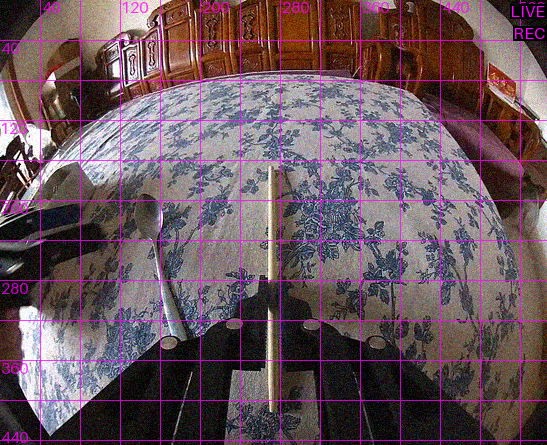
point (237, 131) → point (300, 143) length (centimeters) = 8.9
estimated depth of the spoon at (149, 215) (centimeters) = 16.7
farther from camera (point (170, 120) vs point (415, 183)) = point (170, 120)
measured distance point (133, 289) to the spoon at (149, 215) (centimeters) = 6.8
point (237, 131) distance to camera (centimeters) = 24.9
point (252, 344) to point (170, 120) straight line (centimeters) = 39.6
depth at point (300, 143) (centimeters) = 21.8
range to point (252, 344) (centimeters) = 7.1
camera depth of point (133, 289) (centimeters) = 13.4
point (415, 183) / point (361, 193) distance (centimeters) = 6.8
